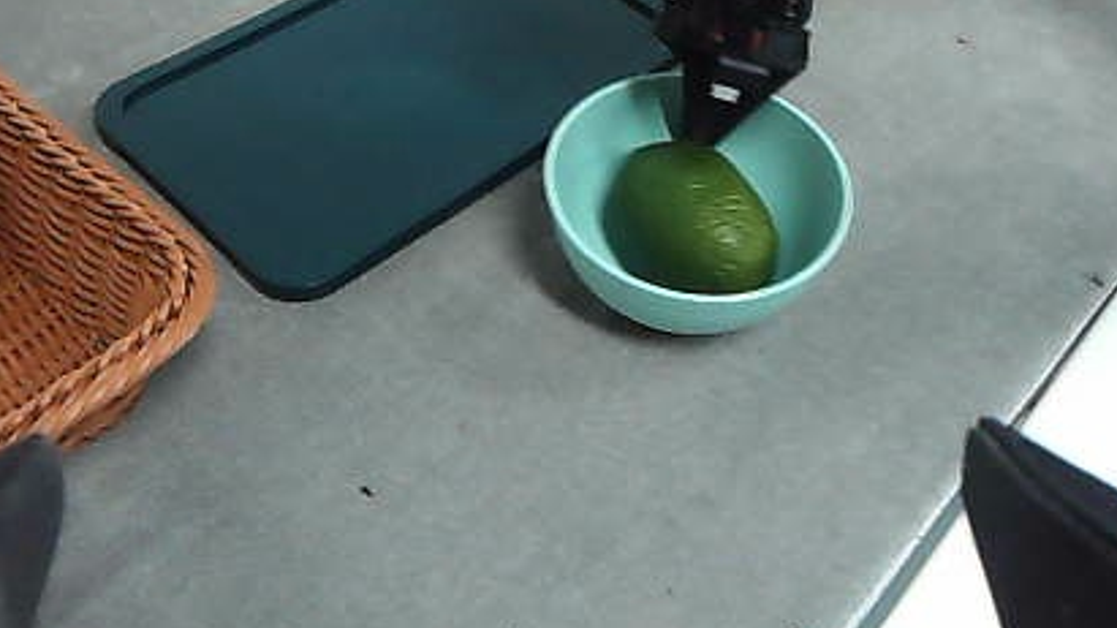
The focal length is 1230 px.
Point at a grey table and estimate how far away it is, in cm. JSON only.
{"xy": [441, 463], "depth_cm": 45.6}
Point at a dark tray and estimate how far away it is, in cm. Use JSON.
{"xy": [360, 88], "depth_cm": 59.5}
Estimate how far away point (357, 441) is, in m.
0.46
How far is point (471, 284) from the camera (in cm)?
51.8
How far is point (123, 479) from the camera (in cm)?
44.7
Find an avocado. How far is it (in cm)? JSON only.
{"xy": [691, 216], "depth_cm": 48.4}
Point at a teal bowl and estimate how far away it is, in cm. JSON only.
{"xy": [803, 267], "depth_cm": 48.2}
